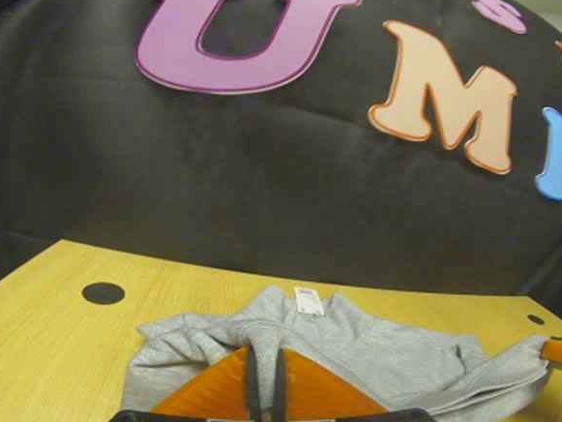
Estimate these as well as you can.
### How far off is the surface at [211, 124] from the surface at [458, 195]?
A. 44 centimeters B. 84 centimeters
A

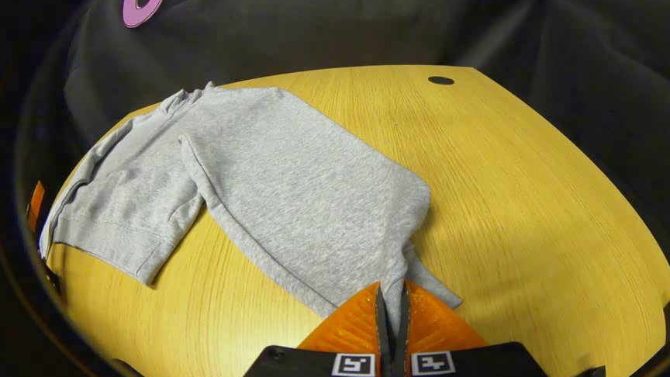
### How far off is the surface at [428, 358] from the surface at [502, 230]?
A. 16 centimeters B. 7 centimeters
A

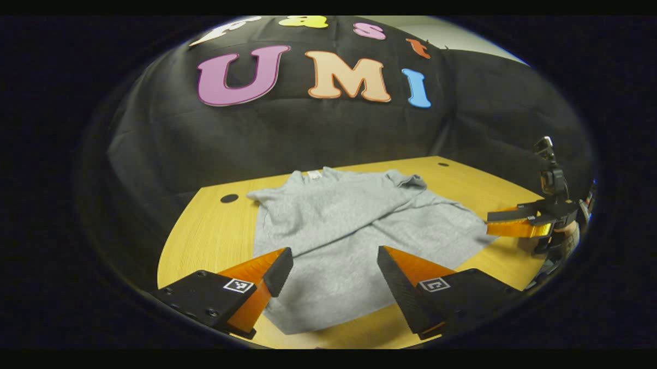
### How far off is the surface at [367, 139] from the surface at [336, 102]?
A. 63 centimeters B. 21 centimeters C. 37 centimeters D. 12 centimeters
B

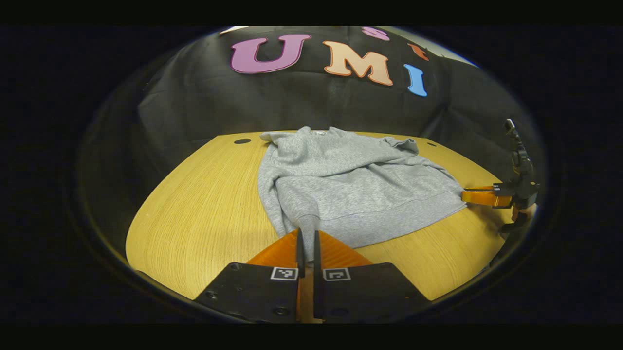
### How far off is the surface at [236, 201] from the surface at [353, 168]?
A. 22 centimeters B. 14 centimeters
A

